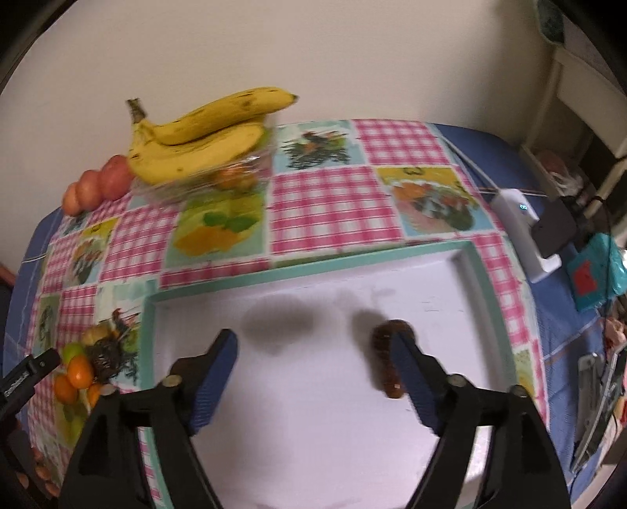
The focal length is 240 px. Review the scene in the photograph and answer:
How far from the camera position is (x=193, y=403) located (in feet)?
0.20

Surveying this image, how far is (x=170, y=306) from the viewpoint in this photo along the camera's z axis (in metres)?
0.20

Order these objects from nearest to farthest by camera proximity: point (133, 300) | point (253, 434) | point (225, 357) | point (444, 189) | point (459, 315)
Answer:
point (225, 357)
point (253, 434)
point (459, 315)
point (133, 300)
point (444, 189)

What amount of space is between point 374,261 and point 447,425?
14.5 centimetres

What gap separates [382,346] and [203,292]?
0.486 feet

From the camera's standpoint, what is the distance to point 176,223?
0.834ft

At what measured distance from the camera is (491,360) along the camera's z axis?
15.4cm

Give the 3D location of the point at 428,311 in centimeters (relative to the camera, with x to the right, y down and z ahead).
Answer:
(9.8, 3.6, 18.3)

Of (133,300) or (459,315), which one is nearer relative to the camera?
(459,315)

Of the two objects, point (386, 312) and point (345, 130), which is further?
point (345, 130)

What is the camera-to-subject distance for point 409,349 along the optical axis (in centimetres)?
8.9

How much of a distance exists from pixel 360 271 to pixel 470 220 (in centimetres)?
14.6

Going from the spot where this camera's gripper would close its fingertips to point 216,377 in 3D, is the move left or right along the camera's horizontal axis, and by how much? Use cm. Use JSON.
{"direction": "left", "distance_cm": 3.8}

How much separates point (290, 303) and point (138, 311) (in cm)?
17.2

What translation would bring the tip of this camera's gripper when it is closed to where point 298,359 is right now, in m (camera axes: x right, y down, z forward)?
(-0.011, 0.033, 0.047)

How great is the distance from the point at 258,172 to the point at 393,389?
0.25 metres

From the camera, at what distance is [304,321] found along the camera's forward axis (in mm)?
189

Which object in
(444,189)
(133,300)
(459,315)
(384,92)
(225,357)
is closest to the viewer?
(225,357)

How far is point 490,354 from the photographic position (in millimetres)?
156

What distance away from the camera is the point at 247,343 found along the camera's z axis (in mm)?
184

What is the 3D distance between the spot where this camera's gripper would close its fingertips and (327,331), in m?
0.06

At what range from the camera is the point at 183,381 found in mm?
70

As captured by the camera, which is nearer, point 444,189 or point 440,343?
point 440,343

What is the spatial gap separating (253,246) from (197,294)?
0.07 meters

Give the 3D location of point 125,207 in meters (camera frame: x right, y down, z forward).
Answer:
(-0.304, -0.101, 0.294)

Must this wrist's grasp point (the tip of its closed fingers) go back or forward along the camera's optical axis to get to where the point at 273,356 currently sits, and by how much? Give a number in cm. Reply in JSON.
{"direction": "forward", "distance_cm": 4.9}

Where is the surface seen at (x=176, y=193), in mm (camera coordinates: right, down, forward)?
(-160, -89, 242)
